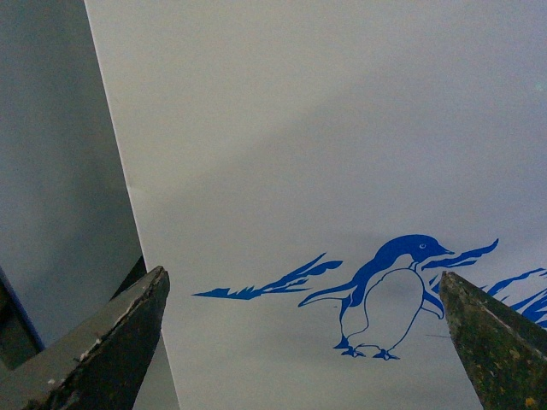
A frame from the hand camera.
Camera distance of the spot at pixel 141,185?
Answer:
8.6 in
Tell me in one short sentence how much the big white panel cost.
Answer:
I can't tell what the panel cost from a photo.
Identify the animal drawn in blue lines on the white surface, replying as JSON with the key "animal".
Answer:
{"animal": "penguin"}
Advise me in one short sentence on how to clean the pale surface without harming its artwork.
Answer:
Wipe it gently with a soft cloth and avoid scraping or scrubbing the printed artwork.
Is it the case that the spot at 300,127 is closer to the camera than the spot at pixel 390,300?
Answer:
Yes
